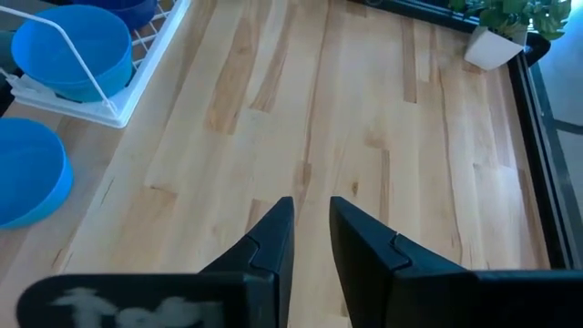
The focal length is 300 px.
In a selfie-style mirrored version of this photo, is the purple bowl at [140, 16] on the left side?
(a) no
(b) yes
(a)

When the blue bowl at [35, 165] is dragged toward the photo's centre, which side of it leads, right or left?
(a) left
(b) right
(b)

